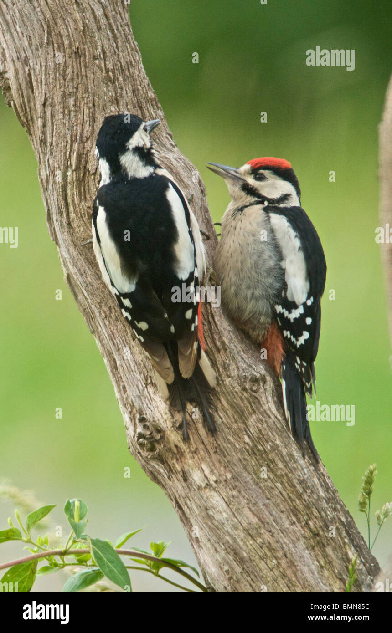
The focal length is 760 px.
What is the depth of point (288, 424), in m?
0.48
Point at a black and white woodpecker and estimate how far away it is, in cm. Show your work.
Position in the image: (151, 257)
Opposite edges: (115, 116), (186, 437)
Span in the image = sqrt((186 - 115)**2 + (437 - 116)**2) = 329 px
Real span ~ 20.5 cm
Depth = focal length * real span / span in the image = 760 * 20.5 / 329 = 47.4 cm
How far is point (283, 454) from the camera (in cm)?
46.9
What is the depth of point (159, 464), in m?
0.47
